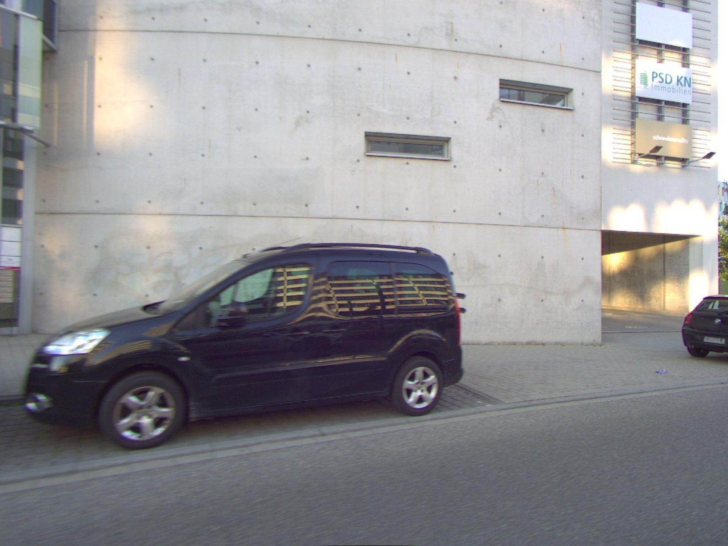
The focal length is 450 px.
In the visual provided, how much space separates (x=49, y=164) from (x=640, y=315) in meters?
21.1

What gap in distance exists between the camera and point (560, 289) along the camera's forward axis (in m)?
11.3

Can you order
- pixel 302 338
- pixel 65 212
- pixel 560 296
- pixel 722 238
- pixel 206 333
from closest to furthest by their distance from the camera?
1. pixel 206 333
2. pixel 302 338
3. pixel 65 212
4. pixel 560 296
5. pixel 722 238

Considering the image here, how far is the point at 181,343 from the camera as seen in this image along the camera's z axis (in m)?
3.92

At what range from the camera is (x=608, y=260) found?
75.7 feet

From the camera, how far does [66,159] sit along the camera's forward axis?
10216mm

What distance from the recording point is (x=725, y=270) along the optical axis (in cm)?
3258

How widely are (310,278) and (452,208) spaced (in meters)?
6.93

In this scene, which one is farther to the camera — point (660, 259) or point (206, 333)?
point (660, 259)

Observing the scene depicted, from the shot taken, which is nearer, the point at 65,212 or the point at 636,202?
the point at 65,212

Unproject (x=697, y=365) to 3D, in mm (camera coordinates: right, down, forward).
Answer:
(6496, 1731, 8598)

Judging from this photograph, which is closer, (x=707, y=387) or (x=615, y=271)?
(x=707, y=387)

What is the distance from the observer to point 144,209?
10.1 m

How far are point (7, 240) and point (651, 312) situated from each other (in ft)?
75.5

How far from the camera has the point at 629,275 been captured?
22.4 metres

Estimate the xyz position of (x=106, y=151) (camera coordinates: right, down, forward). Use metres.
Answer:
(-5.78, -2.61, 10.17)

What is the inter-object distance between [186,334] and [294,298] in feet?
5.28

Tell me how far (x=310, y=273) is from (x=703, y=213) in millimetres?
22691

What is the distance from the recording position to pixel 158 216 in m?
10.1

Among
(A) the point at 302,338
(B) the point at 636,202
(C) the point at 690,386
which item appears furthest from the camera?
(B) the point at 636,202

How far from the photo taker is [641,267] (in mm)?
22001

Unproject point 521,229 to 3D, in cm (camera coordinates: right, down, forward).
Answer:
(389, -104, 1101)

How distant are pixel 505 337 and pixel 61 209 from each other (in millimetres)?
10654
